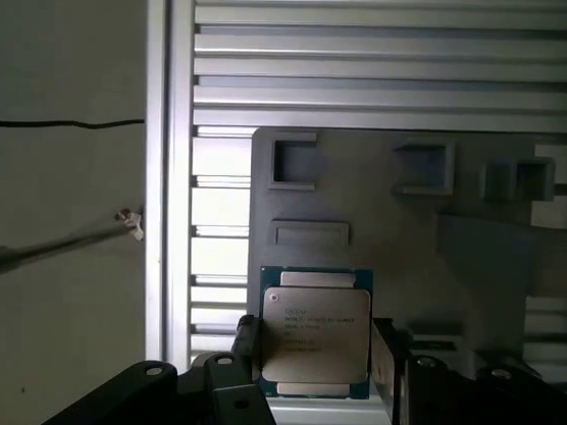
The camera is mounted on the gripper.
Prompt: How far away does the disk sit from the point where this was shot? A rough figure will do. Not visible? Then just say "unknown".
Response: unknown

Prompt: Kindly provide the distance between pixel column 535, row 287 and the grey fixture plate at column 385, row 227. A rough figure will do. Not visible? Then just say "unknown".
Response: around 0.14 m

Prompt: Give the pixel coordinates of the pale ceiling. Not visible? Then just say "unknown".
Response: unknown

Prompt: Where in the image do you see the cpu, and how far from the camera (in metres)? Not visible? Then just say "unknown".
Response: column 316, row 330, 0.16 m

